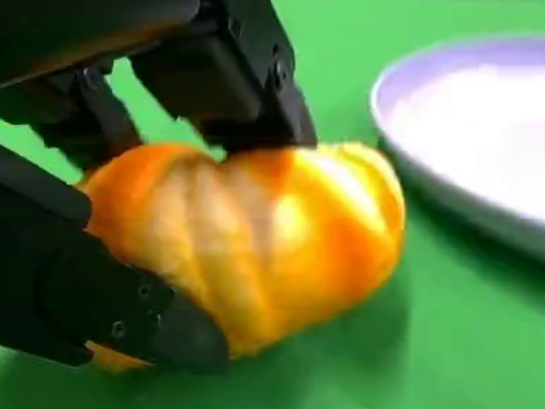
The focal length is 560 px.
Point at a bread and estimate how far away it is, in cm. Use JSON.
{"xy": [246, 237], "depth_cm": 13.1}
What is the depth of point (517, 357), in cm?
15.2
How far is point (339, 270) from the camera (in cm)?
13.3
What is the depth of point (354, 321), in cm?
16.7
